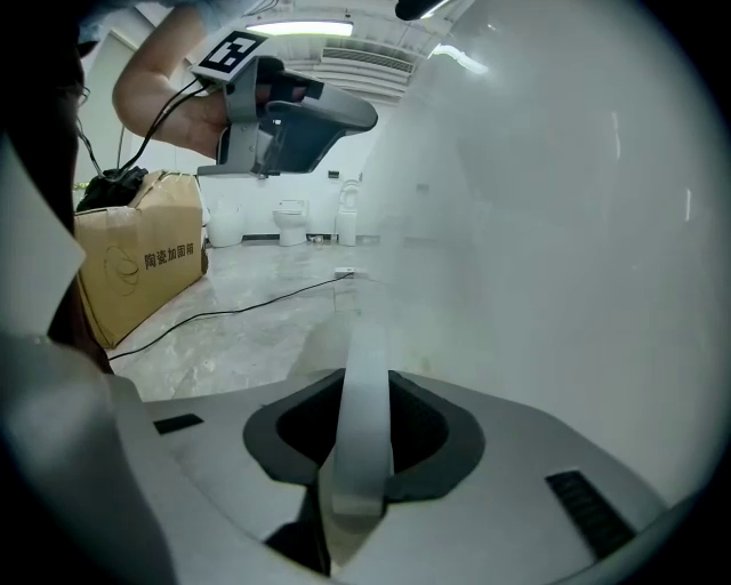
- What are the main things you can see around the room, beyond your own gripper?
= A cardboard box, toilets, a black cable, a person's arm and another gripper device.
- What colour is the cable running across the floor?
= The cable on the floor is black.
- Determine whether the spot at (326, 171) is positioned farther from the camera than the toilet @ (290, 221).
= Yes.
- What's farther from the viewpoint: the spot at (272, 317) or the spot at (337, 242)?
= spot at (337, 242)
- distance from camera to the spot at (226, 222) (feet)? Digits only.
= 6.4
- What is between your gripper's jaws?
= A pale, narrow strip or edge.
